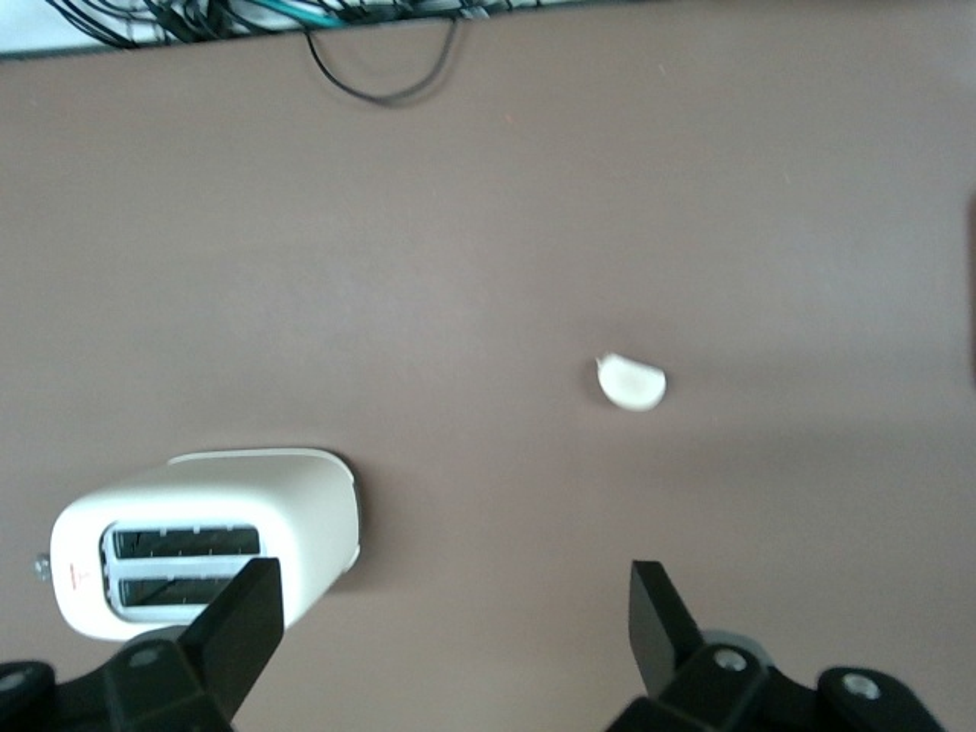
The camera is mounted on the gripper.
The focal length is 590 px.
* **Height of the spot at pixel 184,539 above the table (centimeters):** 12
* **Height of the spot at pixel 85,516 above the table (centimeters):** 15
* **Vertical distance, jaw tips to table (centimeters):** 45
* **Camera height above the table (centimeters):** 61
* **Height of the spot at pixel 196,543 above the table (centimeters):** 12
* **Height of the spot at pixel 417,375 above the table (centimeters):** 0
